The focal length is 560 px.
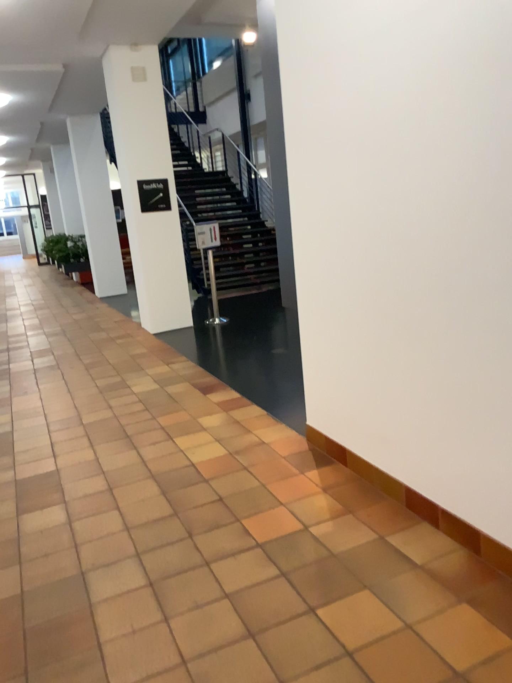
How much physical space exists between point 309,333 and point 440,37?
1.73m

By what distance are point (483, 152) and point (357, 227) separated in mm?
844

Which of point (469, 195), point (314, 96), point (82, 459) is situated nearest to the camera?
point (469, 195)

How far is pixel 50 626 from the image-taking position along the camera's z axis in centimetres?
219

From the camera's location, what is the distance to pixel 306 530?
2.65 m

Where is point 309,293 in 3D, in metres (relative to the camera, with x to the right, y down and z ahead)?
(0.32, -0.24, 3.29)

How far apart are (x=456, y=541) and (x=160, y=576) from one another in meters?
1.28

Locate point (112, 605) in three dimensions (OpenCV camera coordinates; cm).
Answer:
(-58, 110, 227)

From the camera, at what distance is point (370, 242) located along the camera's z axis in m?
2.65

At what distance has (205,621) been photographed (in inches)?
83.7

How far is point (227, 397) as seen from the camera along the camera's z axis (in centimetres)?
470

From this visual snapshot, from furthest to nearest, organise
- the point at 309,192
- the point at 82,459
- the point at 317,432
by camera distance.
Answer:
the point at 82,459 → the point at 317,432 → the point at 309,192

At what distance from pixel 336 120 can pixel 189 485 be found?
2117 millimetres

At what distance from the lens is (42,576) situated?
253 centimetres

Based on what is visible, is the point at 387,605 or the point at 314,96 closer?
the point at 387,605

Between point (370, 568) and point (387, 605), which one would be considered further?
point (370, 568)

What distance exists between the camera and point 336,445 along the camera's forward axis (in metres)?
3.38

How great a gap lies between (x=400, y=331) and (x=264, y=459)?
4.42 ft

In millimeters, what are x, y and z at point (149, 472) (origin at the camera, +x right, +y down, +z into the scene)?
(-649, 850, 3453)

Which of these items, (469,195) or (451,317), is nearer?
(469,195)

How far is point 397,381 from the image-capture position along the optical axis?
104 inches

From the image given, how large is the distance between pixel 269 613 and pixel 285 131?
245 centimetres

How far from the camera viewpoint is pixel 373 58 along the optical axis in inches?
94.3
